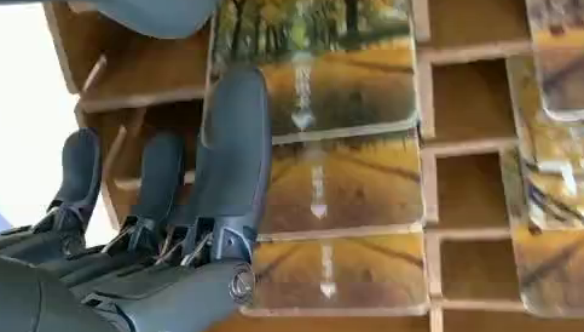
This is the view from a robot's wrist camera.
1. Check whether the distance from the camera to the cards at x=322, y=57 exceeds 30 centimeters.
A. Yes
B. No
B.
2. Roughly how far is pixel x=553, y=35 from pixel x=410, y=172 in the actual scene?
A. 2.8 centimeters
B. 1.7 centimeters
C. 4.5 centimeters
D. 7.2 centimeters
C.
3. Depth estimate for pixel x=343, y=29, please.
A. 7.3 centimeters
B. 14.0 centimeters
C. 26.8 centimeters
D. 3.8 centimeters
B.
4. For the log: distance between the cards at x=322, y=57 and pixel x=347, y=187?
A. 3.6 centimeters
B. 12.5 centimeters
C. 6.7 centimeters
A.
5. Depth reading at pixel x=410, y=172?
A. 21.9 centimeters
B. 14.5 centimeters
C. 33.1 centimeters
B.
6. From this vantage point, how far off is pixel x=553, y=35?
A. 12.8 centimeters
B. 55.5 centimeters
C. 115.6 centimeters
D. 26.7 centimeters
A.
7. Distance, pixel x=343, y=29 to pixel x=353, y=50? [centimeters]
0.7 centimeters.
